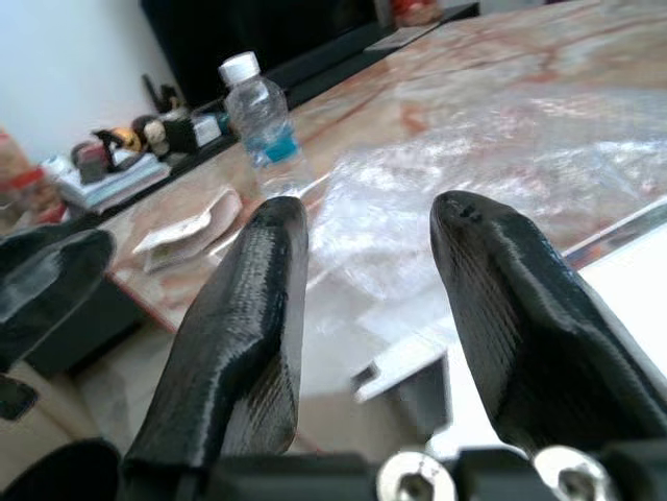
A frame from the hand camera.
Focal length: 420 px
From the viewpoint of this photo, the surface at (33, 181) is 1.13 m away.
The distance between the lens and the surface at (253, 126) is 0.38 m.
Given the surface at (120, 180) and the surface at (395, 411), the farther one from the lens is the surface at (120, 180).
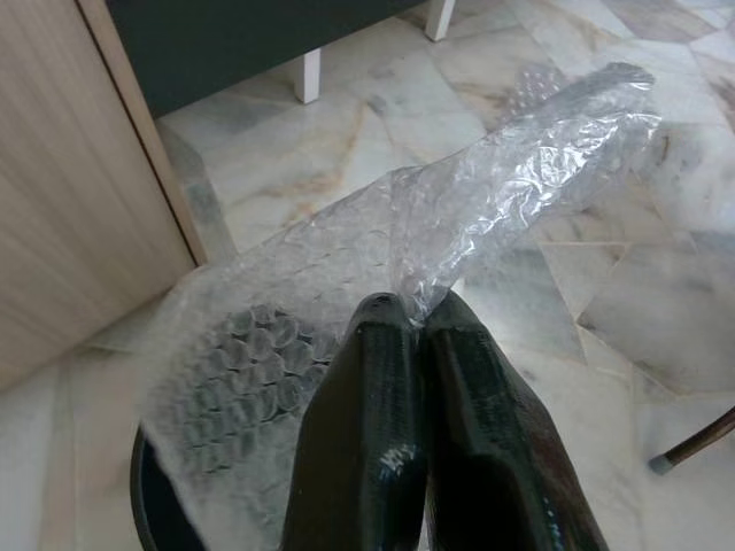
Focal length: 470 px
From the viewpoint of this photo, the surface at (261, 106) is 0.96 m away.
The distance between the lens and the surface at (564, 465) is 0.06 m.
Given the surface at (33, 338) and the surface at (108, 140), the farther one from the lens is the surface at (33, 338).
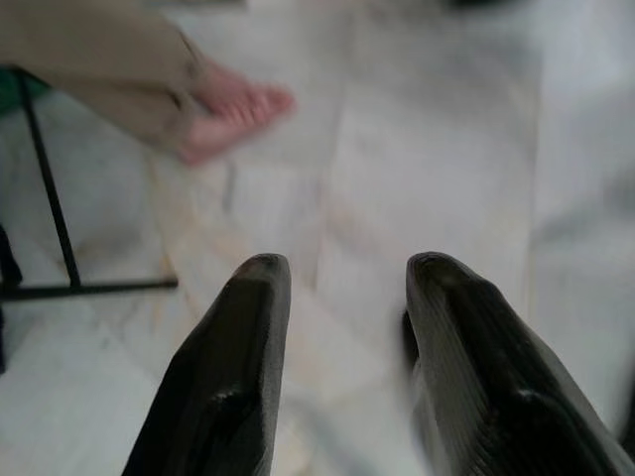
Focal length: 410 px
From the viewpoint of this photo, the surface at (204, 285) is 0.79 m away.
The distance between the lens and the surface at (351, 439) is 0.63 m.
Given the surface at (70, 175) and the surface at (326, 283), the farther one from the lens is the surface at (70, 175).
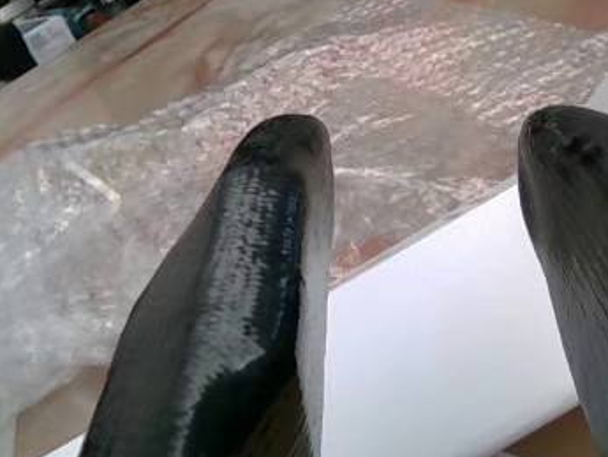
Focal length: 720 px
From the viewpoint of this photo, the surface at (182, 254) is 0.07 m away.
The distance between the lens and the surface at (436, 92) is 0.30 m.
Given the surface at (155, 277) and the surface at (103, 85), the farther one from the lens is the surface at (103, 85).
